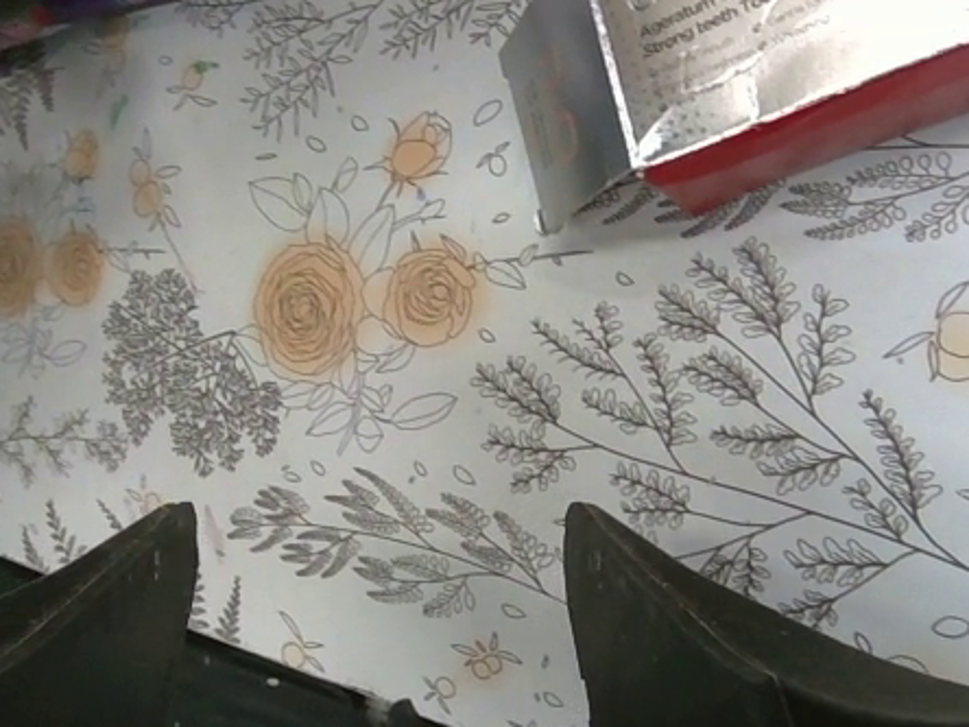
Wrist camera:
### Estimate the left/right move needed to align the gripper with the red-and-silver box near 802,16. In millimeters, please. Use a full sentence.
The left/right gap between the gripper fingers and the red-and-silver box near 802,16 measures 71mm right.

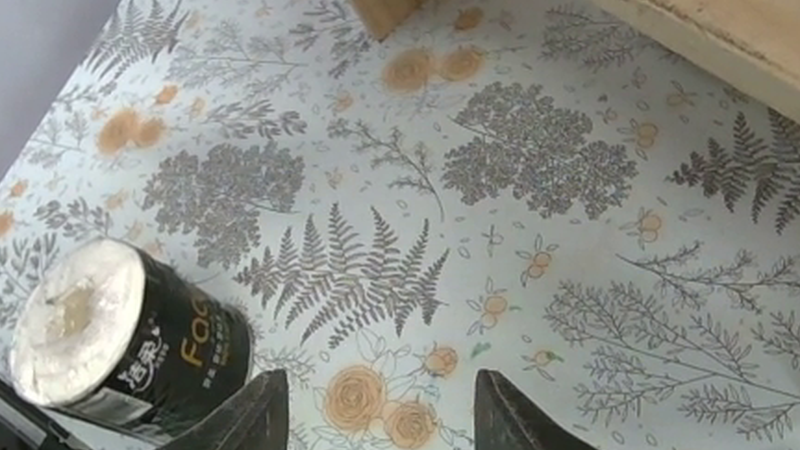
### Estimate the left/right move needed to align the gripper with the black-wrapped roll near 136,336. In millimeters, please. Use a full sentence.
The left/right gap between the gripper fingers and the black-wrapped roll near 136,336 measures 131mm left.

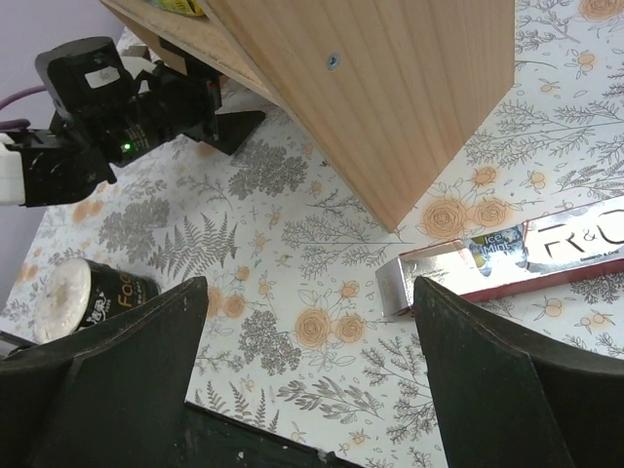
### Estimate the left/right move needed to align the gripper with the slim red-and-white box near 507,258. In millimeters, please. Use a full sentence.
The left/right gap between the gripper fingers and the slim red-and-white box near 507,258 measures 153mm right.

